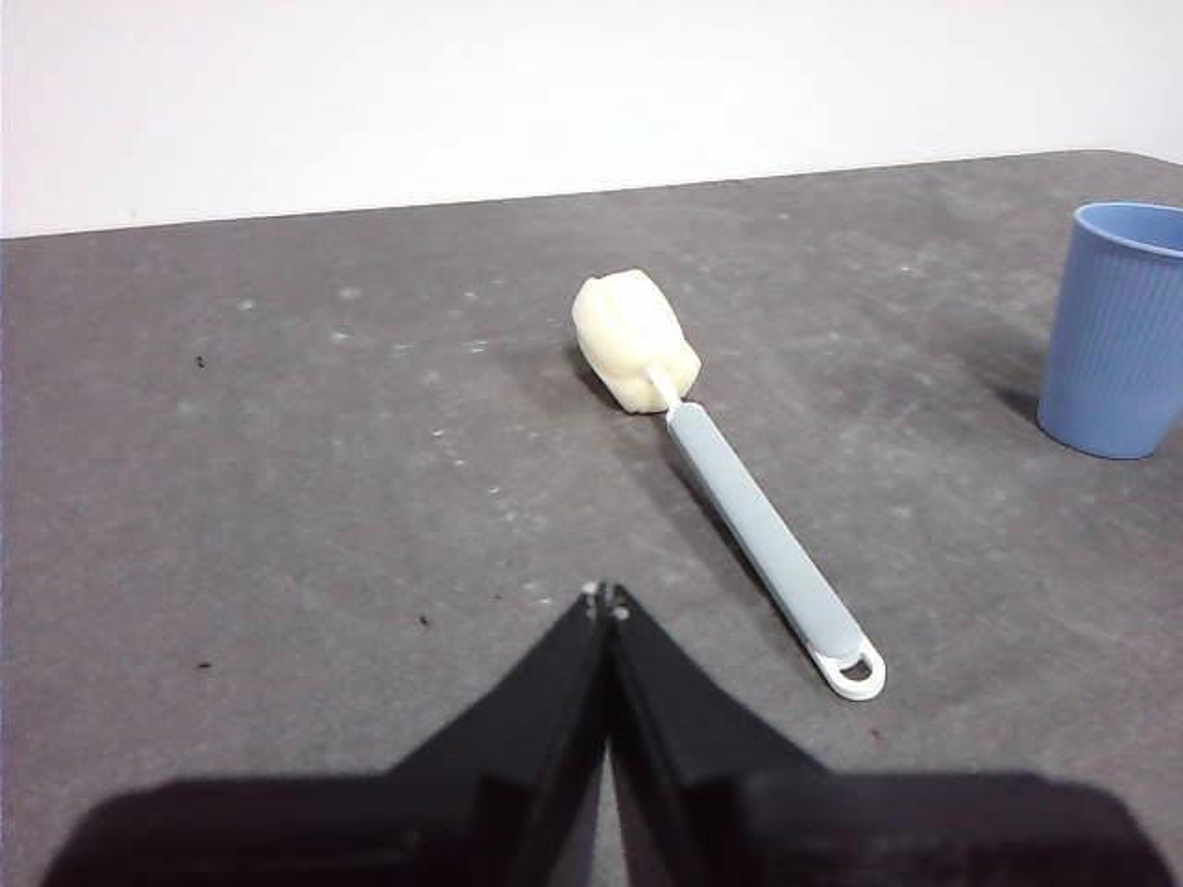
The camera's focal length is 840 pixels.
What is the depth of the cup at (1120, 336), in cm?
42.2
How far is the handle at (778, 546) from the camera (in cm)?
31.9
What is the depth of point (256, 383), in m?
0.456
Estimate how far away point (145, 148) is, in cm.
65.6
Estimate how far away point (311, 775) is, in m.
0.249
